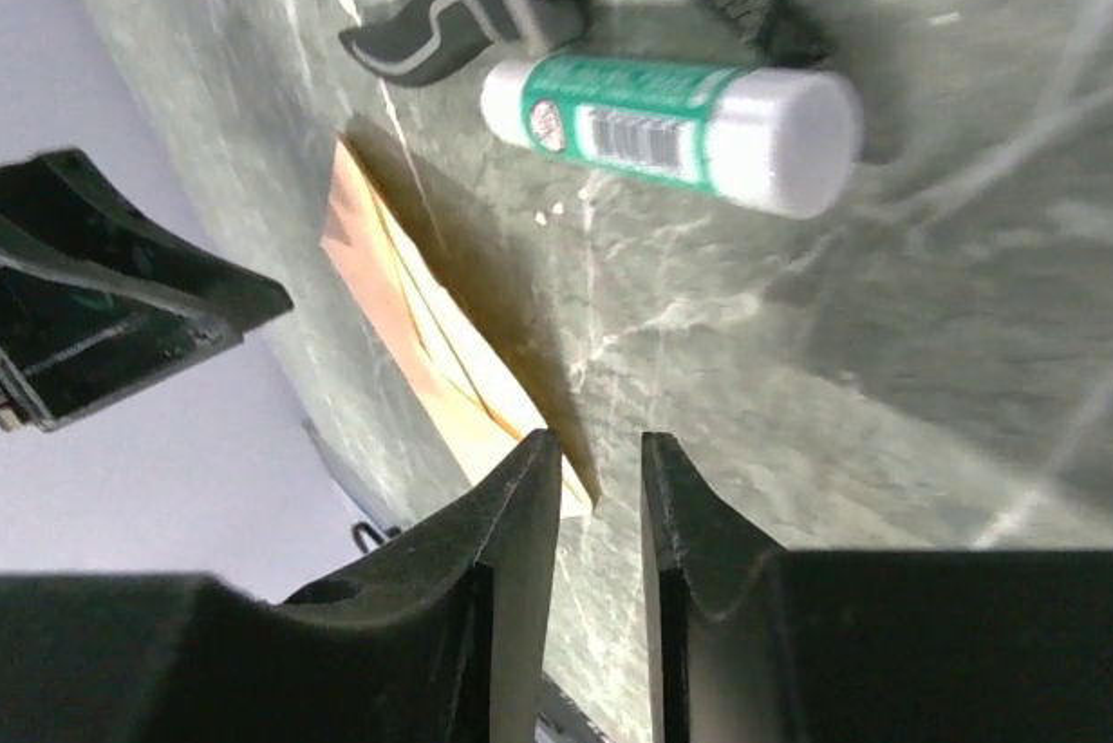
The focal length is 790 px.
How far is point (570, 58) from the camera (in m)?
0.139
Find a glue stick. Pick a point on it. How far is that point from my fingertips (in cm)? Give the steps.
Where the fingertips would meet: pixel (601, 445), depth: about 14.9 cm
Glue stick: pixel (743, 134), depth: about 10.6 cm
Forward = object depth - fingertip depth = 10.6 - 14.9 = -4.3 cm
Right of the fingertips: about 2.1 cm
Down from the fingertips: about -4.7 cm
Total distance = sqrt(forward^2 + right^2 + down^2) = sqrt((-4.3)^2 + 2.1^2 + (-4.7)^2) = 6.7 cm
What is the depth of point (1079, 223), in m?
0.096
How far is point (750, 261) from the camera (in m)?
0.146
